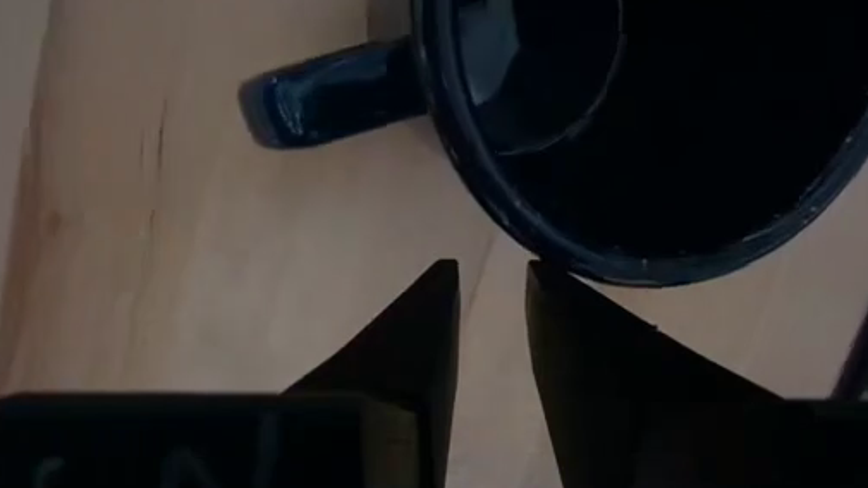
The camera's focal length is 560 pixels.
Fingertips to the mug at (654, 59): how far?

Approx. 85 mm

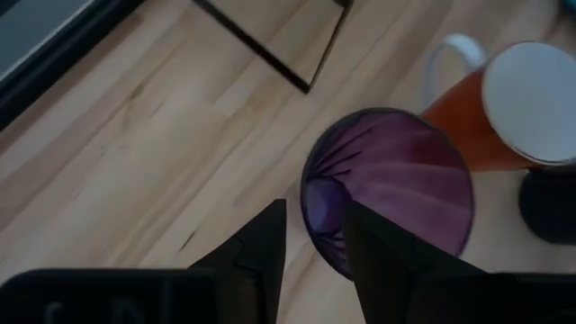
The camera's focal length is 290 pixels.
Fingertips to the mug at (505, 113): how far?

Approx. 181 mm

